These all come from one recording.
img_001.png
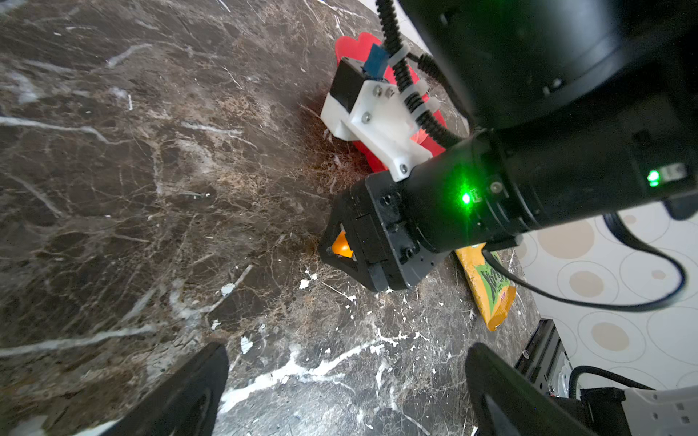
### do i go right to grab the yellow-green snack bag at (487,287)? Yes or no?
yes

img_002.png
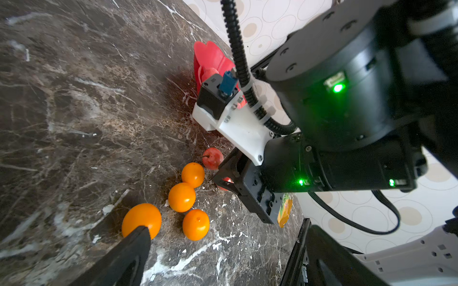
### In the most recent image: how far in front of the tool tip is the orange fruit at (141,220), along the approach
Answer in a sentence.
Along the tool axis, the orange fruit at (141,220) sits beyond the tool tip by 3.6 cm.

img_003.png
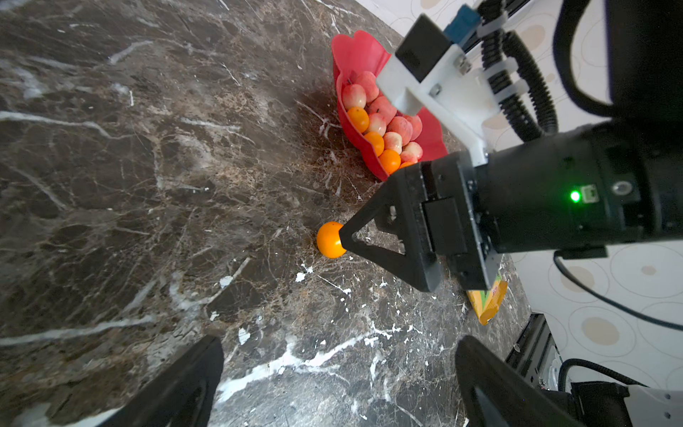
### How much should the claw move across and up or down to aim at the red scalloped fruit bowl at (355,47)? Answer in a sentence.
The end effector points straight at the red scalloped fruit bowl at (355,47) after shifting 2.4 cm to the right and 13.0 cm up.

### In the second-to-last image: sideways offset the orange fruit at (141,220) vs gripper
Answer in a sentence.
The side-to-side move that centers the gripper on the orange fruit at (141,220) is 7.6 cm to the left.

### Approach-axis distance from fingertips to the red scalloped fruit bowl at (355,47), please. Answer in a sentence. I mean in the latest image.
Projected onto the approach axis, the distance from the fingertips to the red scalloped fruit bowl at (355,47) comes to 33.7 cm.

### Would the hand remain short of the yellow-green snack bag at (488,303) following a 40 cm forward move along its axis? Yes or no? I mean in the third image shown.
no

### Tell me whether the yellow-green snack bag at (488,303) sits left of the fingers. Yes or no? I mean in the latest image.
no

